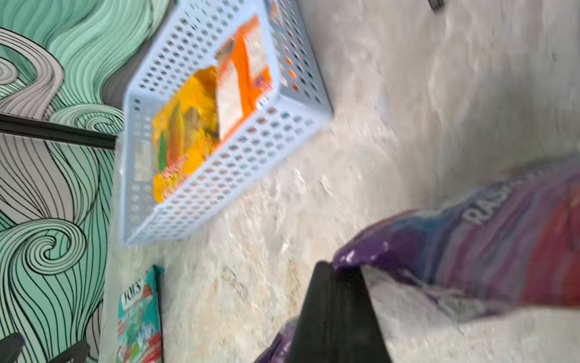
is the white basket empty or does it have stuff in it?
it has some colourful packets in it.
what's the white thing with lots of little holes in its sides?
a plastic basket
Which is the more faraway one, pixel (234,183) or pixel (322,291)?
pixel (234,183)
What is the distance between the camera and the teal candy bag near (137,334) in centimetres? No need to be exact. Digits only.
51
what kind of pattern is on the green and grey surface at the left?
swirly, wavy lines
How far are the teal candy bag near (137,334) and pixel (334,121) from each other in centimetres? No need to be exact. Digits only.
44
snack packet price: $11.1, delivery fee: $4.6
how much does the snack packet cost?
$11.1
